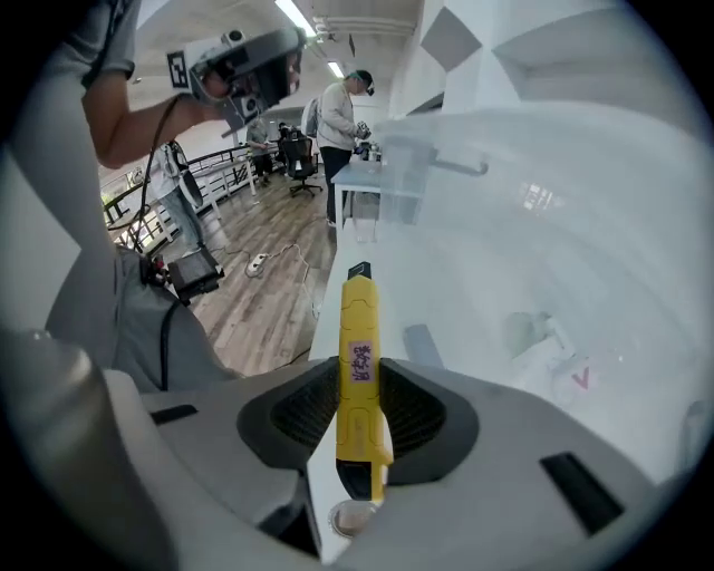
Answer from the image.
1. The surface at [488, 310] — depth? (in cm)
The depth is 31.3 centimetres.
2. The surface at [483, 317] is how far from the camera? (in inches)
12.0 inches.
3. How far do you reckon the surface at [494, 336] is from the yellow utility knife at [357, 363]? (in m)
Somewhere around 0.321 metres.
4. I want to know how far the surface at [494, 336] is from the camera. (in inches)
10.7 inches.
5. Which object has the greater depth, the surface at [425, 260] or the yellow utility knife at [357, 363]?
The surface at [425, 260].
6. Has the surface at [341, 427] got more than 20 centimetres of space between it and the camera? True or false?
false
